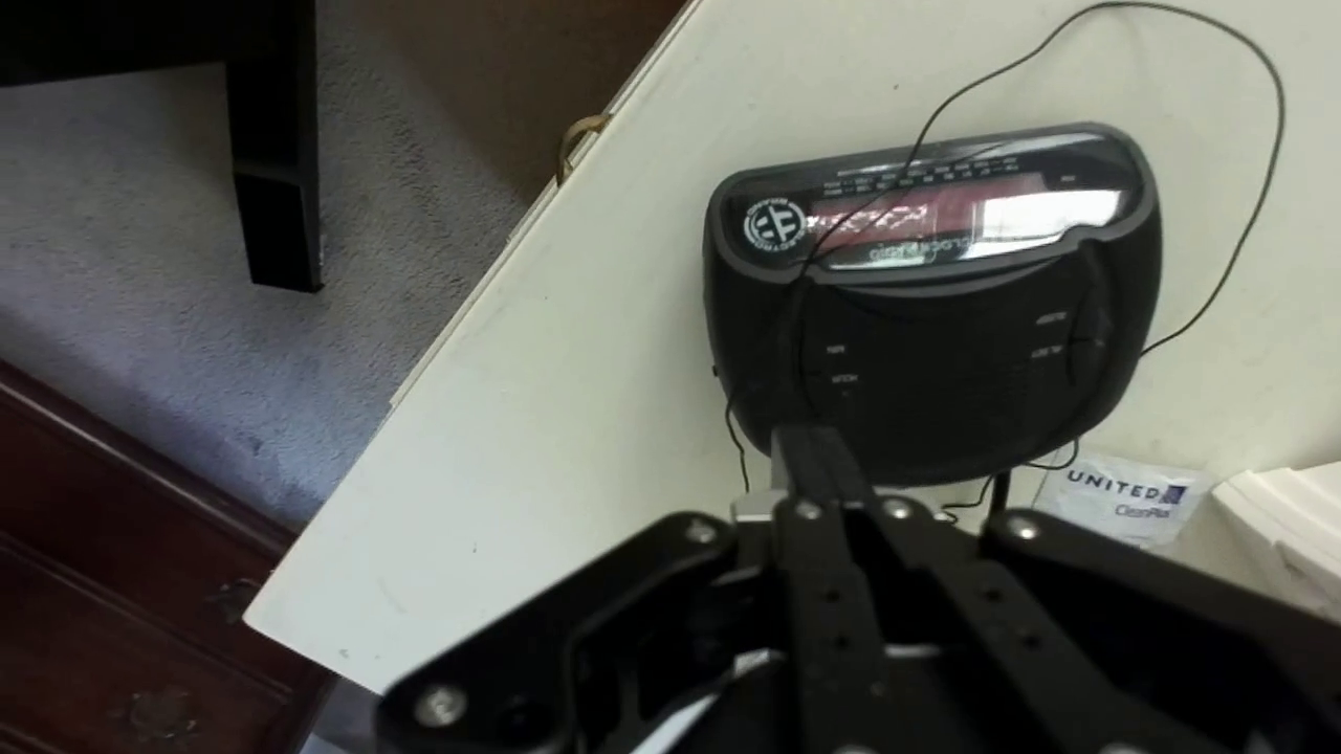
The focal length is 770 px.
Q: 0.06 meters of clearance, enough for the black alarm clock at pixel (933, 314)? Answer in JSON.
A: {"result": false}
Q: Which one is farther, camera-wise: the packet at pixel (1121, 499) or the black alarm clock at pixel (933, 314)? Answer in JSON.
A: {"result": "packet"}
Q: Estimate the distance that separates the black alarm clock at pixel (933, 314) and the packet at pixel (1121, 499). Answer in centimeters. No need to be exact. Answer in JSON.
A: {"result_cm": 15}
